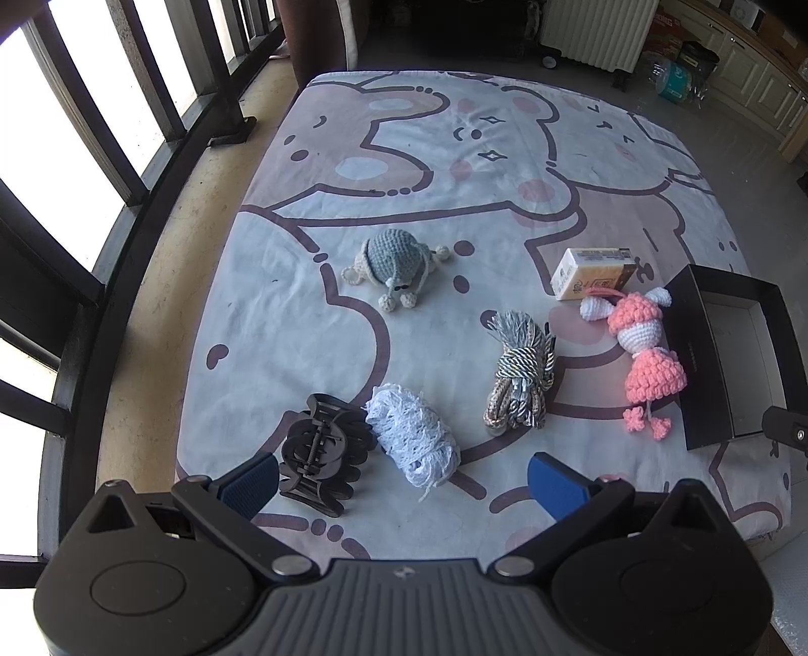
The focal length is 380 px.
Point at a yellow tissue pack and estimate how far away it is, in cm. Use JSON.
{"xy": [591, 272], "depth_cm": 30.2}
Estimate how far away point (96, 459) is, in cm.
27.8
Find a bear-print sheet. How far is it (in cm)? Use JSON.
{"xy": [454, 167], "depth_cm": 41.0}
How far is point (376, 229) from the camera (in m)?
0.376
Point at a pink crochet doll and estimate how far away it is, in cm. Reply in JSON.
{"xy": [646, 353], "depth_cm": 29.1}
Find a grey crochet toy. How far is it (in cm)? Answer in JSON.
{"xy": [397, 265], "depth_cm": 31.0}
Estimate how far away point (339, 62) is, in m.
0.502
